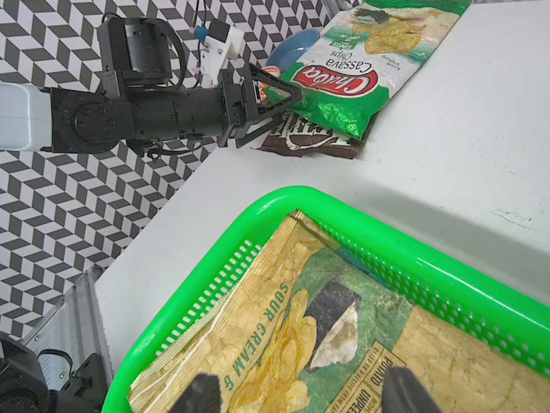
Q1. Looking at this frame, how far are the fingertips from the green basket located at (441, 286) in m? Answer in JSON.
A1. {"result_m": 0.152}

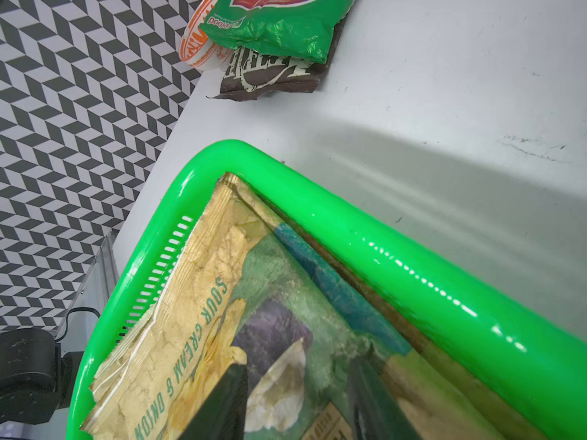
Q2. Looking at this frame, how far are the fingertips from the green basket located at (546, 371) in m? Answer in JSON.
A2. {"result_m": 0.077}

